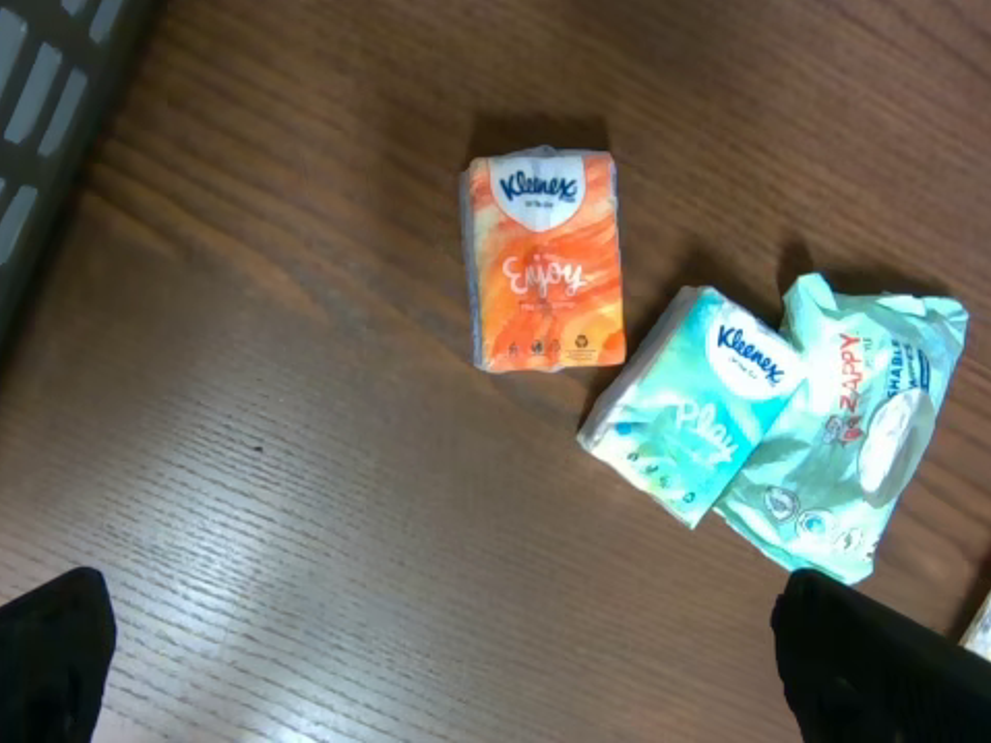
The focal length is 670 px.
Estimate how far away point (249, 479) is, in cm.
25.9
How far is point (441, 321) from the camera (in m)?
0.259
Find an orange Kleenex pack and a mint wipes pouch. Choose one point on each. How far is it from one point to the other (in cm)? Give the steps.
Orange Kleenex pack: at (536, 193), depth ≈ 22.9 cm
Mint wipes pouch: at (807, 503), depth ≈ 24.8 cm
Gap in the image plane ≈ 15.1 cm
Depth gap = 24.8 − 22.9 = 1.9 cm
Straight-line distance = √(gap in the image plane² + depth gap²) = √(15.1² + 1.9²) = 15.2 cm
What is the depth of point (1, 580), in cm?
25.5
